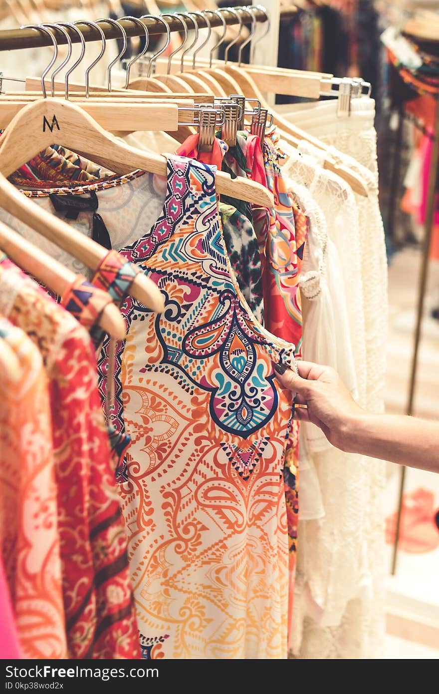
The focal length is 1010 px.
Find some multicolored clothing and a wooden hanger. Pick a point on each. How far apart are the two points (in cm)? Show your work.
Multicolored clothing: pixel (201, 444), depth ≈ 124.1 cm
Wooden hanger: pixel (297, 132), depth ≈ 150.3 cm
Gap in the image plane ≈ 45.9 cm
Depth gap = 150.3 - 124.1 = 26.2 cm
Total distance = √(gap in the image plane² + depth gap²) = √(45.9² + 26.2²) = 52.9 cm
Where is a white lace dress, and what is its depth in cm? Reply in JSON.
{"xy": [346, 476], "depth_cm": 149.6}
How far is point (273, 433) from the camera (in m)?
1.239
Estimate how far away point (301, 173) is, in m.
1.404
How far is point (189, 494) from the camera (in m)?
1.257
